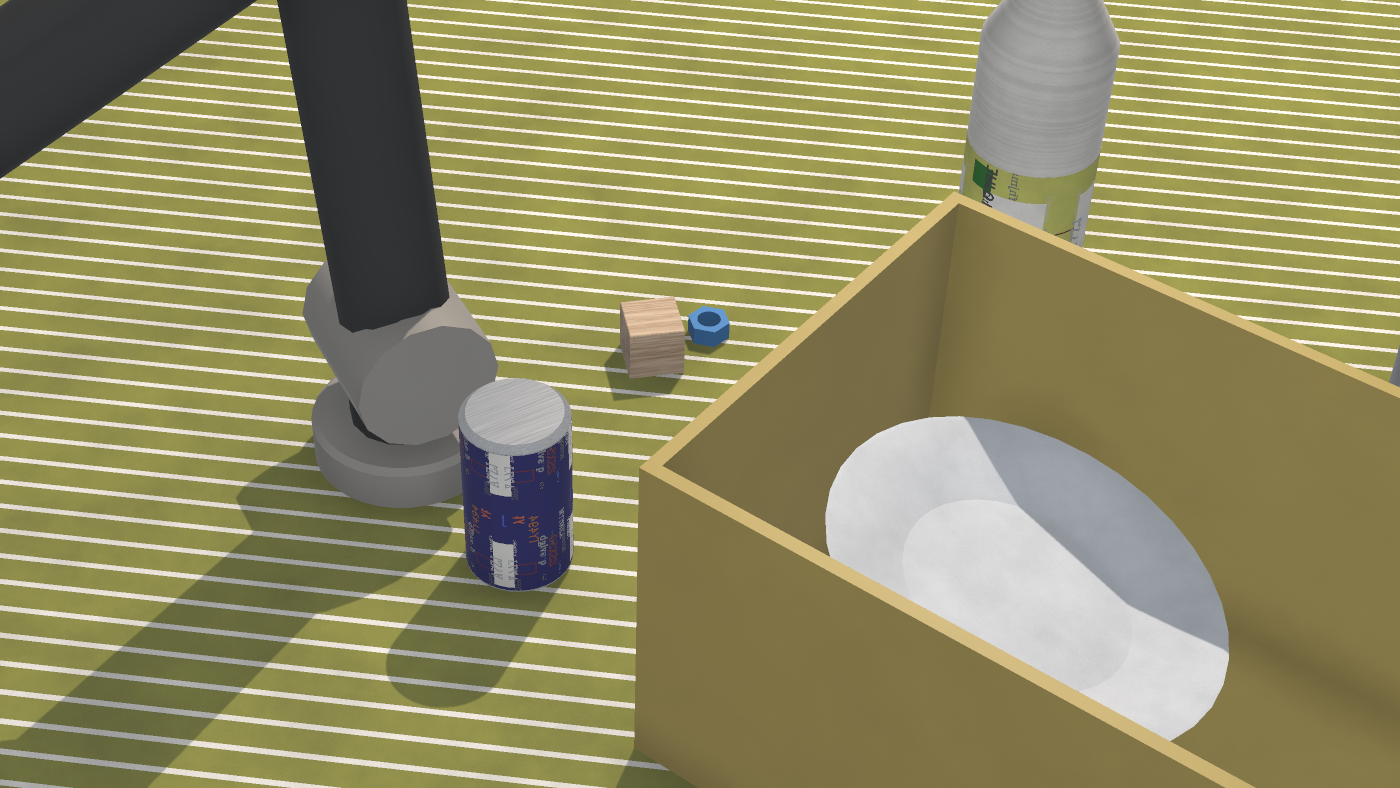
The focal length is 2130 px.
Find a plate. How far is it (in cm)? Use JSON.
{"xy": [1037, 561], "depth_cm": 119.3}
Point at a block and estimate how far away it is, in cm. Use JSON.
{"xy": [652, 337], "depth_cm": 142.6}
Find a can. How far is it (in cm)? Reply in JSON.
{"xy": [517, 483], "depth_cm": 123.1}
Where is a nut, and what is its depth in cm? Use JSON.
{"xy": [708, 326], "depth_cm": 149.1}
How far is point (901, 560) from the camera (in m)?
1.160
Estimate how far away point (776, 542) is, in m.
1.027
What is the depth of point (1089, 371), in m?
1.246
